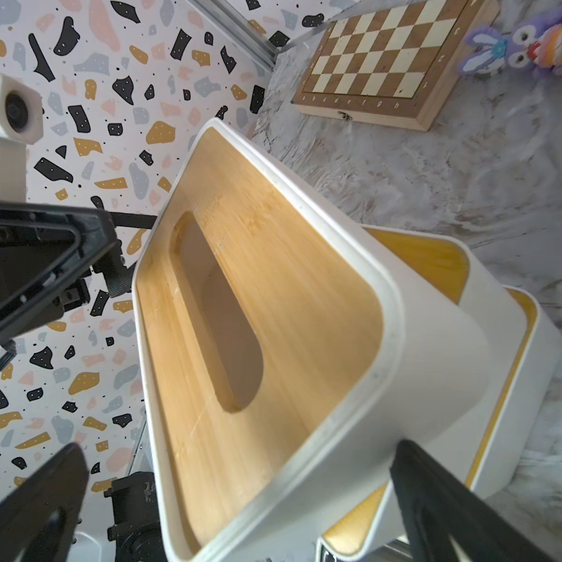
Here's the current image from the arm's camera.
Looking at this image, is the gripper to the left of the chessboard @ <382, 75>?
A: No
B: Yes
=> B
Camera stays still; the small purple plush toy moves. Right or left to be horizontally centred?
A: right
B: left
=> B
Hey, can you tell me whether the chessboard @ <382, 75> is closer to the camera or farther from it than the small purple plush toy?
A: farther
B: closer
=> A
